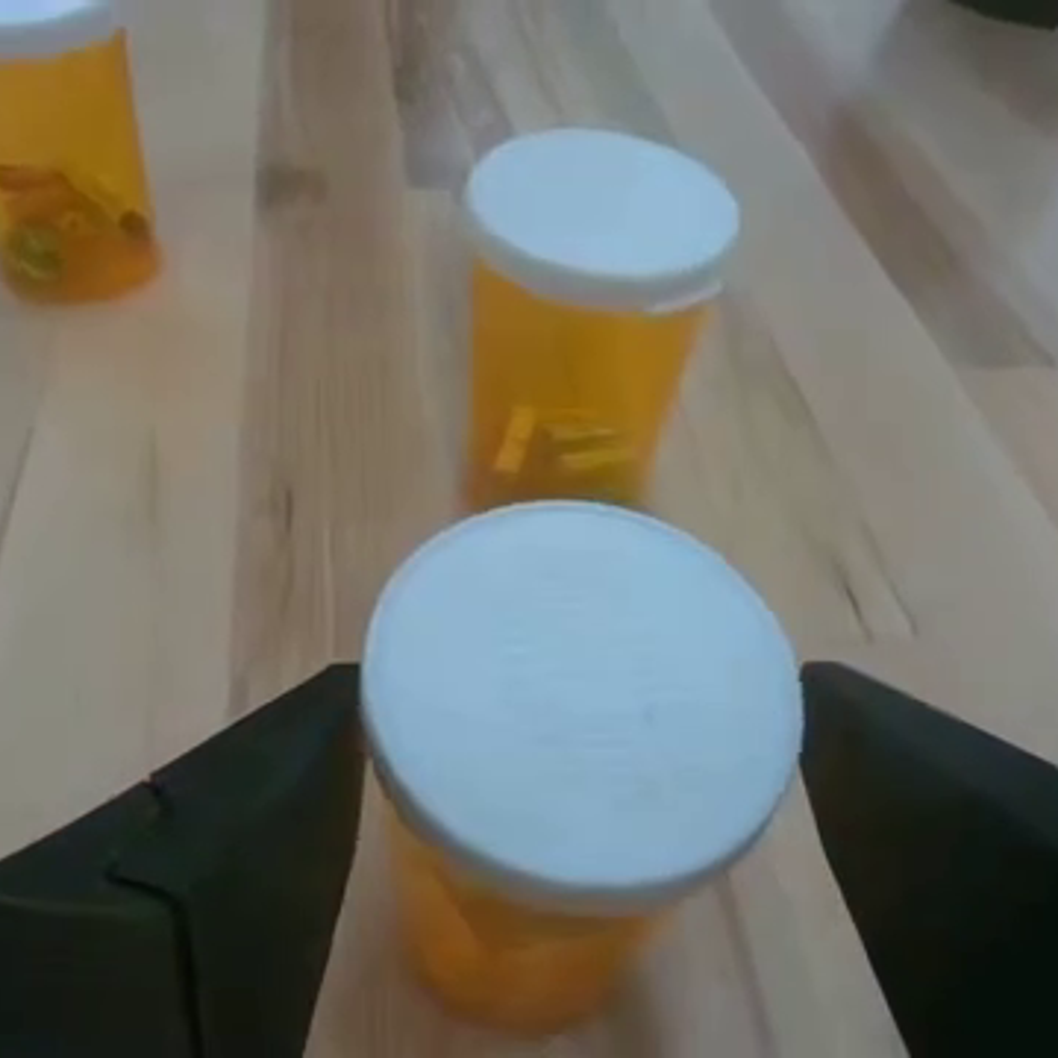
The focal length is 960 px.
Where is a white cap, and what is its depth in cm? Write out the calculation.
Location: (580, 665)
Opposite edges: (385, 588), (768, 818)
Size in pixels = √((768 - 385)² + (818 - 588)²) = 447 px
Physical size ≈ 4.5 cm
Distance = focal length × physical size / size in pixels = 960 × 4.5 / 447 = 9.7 cm
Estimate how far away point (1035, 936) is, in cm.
6.6
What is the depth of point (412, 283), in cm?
24.6
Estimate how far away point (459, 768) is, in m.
0.090
